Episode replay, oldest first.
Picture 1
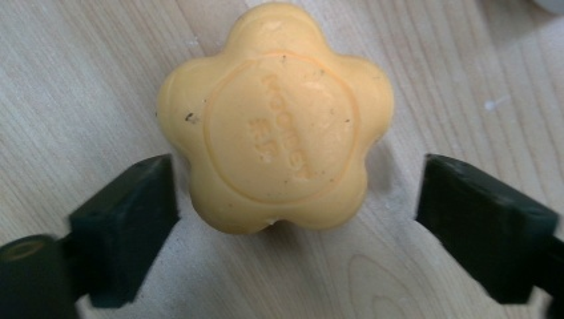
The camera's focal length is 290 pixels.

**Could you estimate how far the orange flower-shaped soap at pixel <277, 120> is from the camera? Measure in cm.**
6.3 centimeters

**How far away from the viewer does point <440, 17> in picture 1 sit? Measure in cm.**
10.4 centimeters

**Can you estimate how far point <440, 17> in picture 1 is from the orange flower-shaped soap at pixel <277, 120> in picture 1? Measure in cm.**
8.3 centimeters

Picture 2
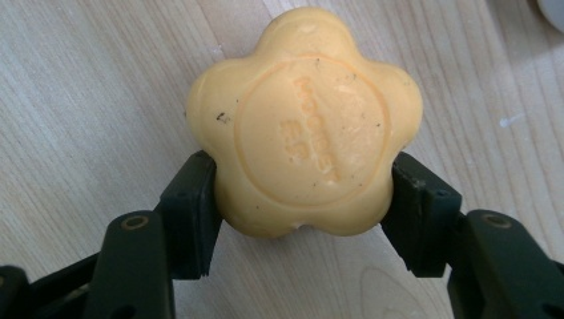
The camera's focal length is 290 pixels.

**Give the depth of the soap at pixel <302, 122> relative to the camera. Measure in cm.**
6.2 centimeters

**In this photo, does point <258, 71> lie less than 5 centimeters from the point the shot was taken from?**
no

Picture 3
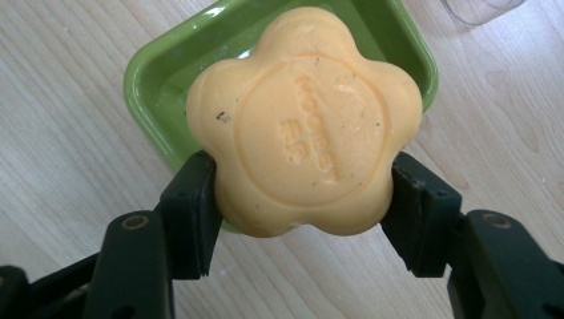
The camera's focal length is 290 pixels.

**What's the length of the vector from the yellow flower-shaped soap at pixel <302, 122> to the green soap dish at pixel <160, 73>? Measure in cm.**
8.8 centimeters

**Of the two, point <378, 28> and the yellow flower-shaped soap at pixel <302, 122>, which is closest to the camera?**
the yellow flower-shaped soap at pixel <302, 122>

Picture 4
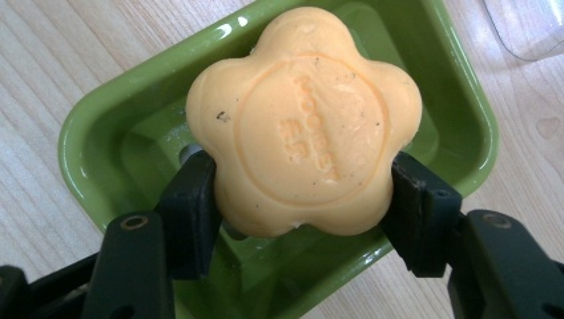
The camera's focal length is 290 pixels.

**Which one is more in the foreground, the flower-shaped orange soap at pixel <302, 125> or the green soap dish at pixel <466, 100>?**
the flower-shaped orange soap

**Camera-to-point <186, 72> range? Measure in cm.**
8.4 centimeters

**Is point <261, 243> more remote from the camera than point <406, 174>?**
yes

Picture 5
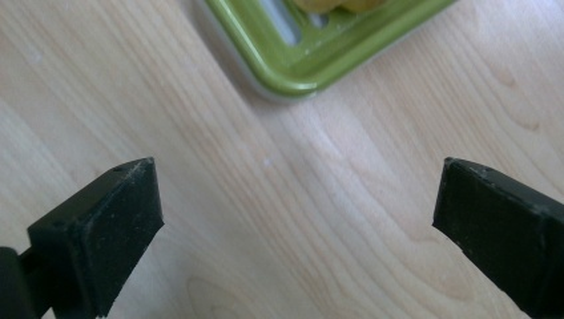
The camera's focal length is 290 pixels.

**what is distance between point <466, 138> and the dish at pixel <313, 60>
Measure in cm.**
10.8 centimeters

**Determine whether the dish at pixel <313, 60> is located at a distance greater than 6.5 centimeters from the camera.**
yes

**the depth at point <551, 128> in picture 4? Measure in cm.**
15.3 centimeters

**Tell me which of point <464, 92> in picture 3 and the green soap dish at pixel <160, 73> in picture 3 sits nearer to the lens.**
the green soap dish at pixel <160, 73> in picture 3

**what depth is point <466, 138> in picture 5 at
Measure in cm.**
17.5 centimeters

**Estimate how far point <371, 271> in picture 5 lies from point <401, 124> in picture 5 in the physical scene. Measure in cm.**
9.0 centimeters

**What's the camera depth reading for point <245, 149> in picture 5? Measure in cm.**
15.8 centimeters

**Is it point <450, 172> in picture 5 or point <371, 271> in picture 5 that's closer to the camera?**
point <450, 172> in picture 5

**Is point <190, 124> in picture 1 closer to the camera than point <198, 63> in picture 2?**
yes

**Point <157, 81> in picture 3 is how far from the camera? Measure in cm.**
12.0 centimeters

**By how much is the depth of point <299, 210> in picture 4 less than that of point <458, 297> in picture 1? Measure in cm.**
5.9 centimeters

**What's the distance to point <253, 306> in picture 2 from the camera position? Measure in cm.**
11.4 centimeters

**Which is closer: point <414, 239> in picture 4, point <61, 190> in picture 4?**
point <414, 239> in picture 4

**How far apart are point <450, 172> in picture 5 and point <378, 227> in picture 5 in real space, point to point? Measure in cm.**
10.0 centimeters

